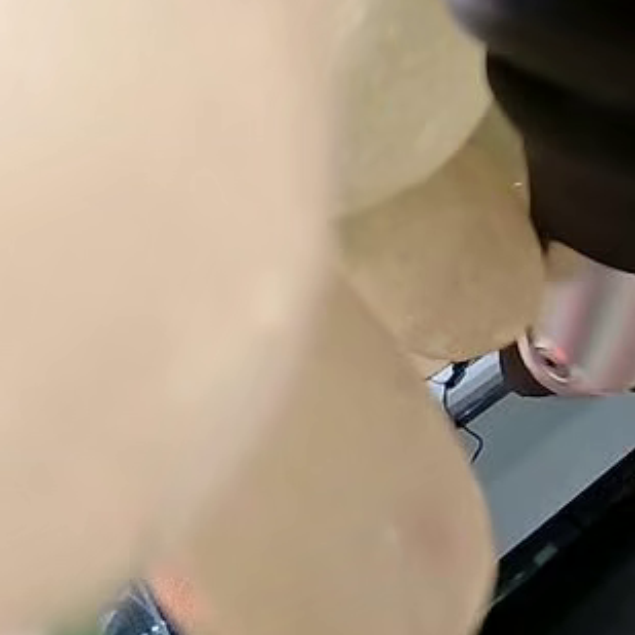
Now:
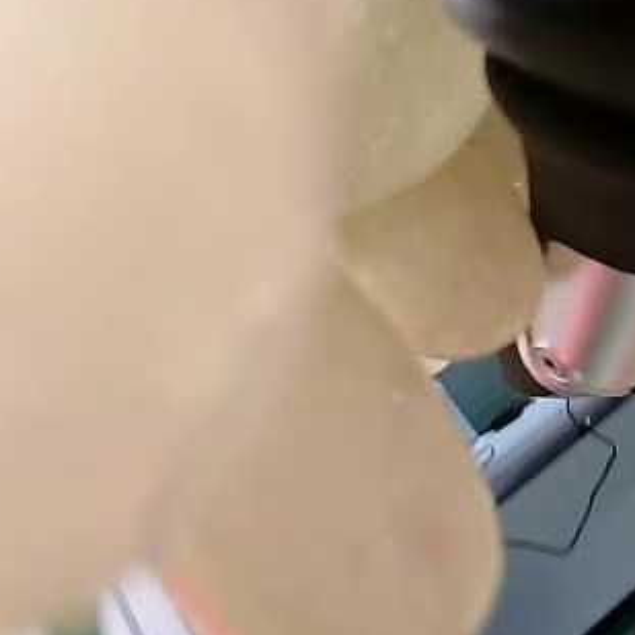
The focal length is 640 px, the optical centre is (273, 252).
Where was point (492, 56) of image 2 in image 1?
on the gripper
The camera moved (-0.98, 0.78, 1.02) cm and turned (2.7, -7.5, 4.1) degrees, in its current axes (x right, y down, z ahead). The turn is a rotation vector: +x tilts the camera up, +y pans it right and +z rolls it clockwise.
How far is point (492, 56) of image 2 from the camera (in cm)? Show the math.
Same point in image 1: it moves with the camera, so can't triangulate
Depth by eye: about 7.5 cm
